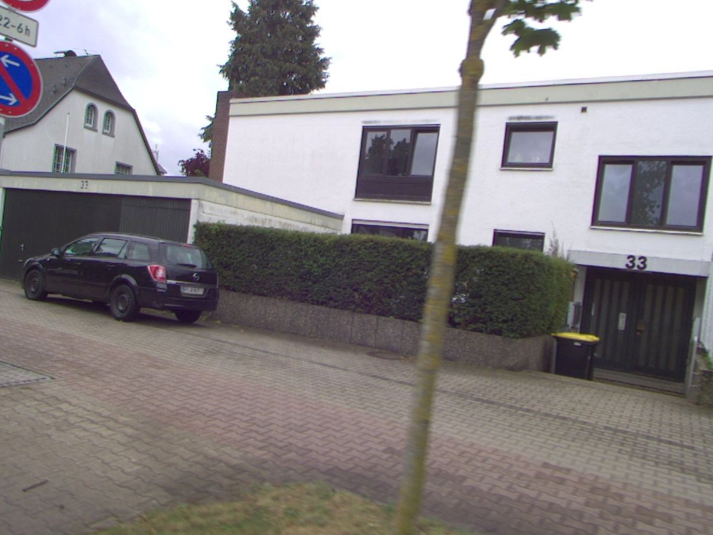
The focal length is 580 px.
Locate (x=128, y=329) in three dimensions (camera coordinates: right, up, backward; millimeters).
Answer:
(-3637, -945, -9037)

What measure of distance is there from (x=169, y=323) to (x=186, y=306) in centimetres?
83

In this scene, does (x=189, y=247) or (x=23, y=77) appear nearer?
(x=23, y=77)

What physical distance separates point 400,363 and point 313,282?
108 inches

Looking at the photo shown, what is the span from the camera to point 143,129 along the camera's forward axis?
1301 inches

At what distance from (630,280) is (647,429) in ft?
28.1

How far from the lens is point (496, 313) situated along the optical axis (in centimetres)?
923

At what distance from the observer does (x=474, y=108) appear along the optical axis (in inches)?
97.7

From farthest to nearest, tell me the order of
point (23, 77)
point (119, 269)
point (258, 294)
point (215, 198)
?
1. point (215, 198)
2. point (258, 294)
3. point (119, 269)
4. point (23, 77)

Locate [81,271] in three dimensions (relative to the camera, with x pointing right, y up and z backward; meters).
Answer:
(-5.03, -0.06, -10.37)

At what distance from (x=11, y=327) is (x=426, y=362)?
20.4ft

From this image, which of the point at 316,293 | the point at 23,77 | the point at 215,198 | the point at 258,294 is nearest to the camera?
the point at 23,77

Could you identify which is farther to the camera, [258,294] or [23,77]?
[258,294]

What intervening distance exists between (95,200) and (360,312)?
8.11 metres

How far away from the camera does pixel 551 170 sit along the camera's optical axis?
15.0 m

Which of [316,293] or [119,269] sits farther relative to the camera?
[316,293]

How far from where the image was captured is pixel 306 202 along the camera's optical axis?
18540 millimetres

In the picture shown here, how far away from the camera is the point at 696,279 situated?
1339cm

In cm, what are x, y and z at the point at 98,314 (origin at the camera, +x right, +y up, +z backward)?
(-469, -82, -1027)

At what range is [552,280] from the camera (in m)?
10.0

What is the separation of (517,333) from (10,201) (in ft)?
47.7

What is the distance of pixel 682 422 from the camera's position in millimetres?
6875

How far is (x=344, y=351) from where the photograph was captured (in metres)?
9.58
